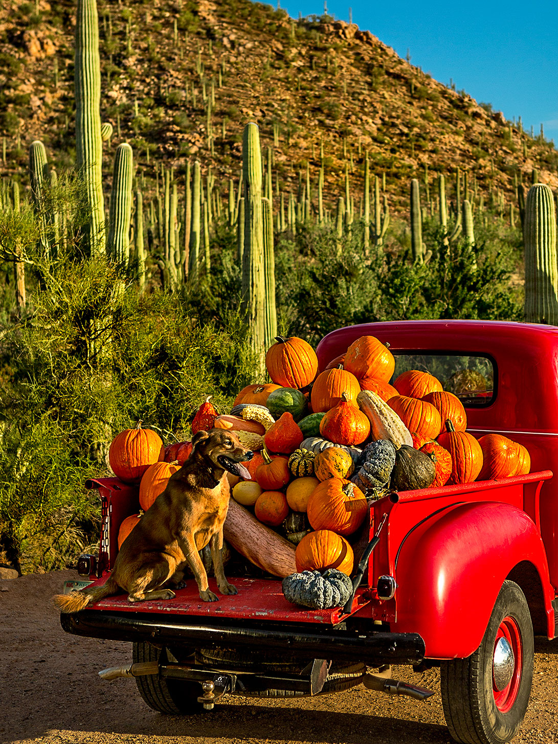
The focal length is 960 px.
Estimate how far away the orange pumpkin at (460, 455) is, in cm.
491.0
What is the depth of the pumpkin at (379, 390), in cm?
518.4
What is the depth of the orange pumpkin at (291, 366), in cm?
545.3
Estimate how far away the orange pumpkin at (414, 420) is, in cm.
497.7
